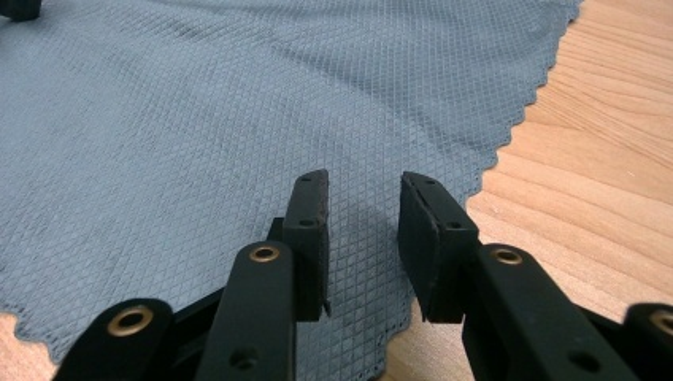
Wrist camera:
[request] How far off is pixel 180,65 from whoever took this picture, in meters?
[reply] 0.152
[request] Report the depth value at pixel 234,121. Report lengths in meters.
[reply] 0.136
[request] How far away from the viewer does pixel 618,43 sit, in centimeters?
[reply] 16.5
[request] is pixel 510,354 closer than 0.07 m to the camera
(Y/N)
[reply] Y.
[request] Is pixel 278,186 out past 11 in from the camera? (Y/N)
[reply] N.
